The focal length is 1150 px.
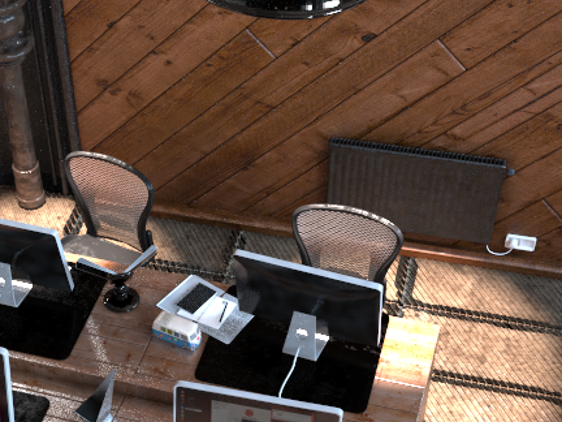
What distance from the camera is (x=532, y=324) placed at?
22.8 ft

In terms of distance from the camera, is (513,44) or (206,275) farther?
(206,275)

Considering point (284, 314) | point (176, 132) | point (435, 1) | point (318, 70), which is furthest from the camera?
point (176, 132)

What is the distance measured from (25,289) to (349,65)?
7.21 feet

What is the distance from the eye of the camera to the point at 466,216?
7033mm

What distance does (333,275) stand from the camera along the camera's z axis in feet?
17.5

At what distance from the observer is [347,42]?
21.4ft

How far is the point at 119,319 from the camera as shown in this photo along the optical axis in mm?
5873

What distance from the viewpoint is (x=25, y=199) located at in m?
7.58

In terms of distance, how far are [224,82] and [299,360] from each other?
76.7 inches

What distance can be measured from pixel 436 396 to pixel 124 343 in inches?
72.9

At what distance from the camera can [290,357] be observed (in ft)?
18.7

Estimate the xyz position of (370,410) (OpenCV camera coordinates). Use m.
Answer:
(0.42, 0.94, 5.46)

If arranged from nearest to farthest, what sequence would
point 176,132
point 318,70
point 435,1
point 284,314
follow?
1. point 284,314
2. point 435,1
3. point 318,70
4. point 176,132

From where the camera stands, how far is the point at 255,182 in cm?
732

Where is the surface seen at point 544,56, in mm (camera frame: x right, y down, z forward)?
(1364, -795, 6358)

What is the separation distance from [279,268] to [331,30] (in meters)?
1.69

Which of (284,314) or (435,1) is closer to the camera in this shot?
(284,314)

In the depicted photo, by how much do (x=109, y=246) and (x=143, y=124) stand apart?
0.90 m

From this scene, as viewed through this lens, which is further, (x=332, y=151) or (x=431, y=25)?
(x=332, y=151)

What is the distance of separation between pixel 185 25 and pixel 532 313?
104 inches

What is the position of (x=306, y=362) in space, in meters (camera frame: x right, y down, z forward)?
(0.12, 0.74, 5.67)

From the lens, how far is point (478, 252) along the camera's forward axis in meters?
7.27
